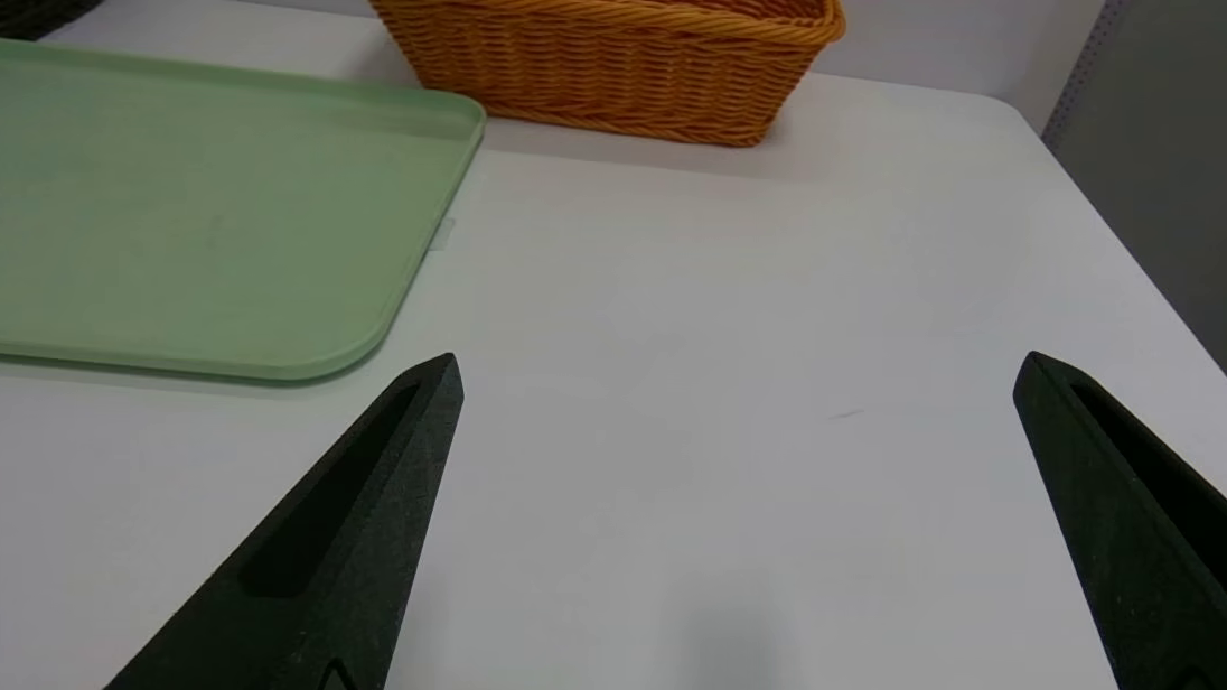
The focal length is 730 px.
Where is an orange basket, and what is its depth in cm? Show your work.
Pixel: (670, 68)
Edges: (415, 72), (804, 72)
Span in the image = 804 - 415 = 389 px
Real span: about 24.1 cm
Depth = focal length * real span / span in the image = 730 * 24.1 / 389 = 45.2 cm
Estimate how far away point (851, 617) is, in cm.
23.7
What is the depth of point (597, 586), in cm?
23.4
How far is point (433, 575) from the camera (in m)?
0.230
